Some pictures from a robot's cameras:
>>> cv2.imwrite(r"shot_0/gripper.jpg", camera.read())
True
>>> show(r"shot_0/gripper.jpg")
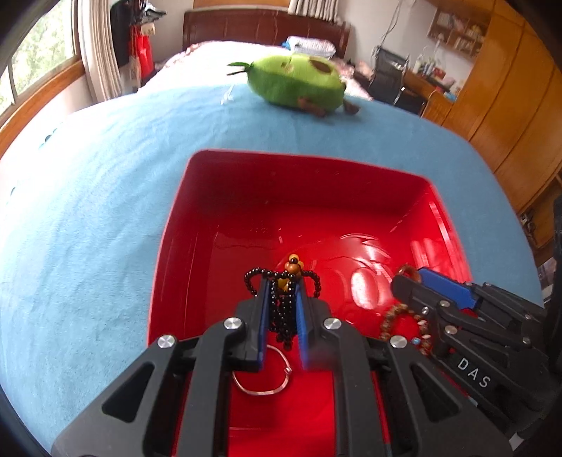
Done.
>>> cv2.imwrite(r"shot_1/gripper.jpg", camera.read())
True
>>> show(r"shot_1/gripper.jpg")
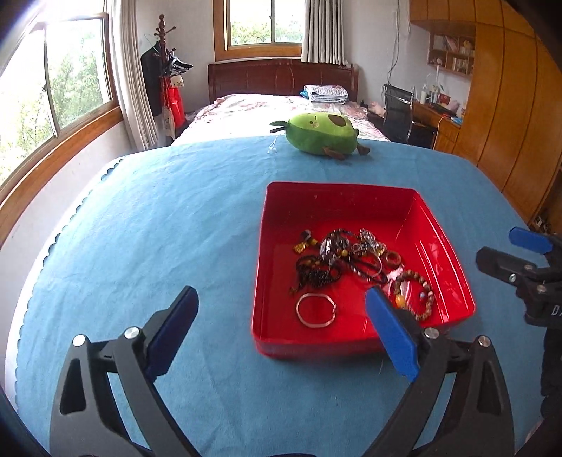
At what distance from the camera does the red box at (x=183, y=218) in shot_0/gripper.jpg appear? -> approx. 6.1 inches
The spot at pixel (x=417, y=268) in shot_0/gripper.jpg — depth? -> approx. 8.4 inches
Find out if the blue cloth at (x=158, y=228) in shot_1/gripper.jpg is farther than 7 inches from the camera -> yes
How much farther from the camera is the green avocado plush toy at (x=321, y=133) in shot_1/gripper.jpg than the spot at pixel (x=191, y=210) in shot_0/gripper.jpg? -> 11.3 inches
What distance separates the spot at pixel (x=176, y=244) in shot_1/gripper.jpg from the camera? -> approx. 12.4 inches
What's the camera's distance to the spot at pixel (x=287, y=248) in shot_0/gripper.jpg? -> approx. 8.2 inches
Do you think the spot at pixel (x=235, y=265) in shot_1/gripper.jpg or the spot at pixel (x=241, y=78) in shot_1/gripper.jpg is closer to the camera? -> the spot at pixel (x=235, y=265) in shot_1/gripper.jpg
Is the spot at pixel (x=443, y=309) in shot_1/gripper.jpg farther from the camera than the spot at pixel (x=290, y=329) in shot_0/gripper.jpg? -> yes
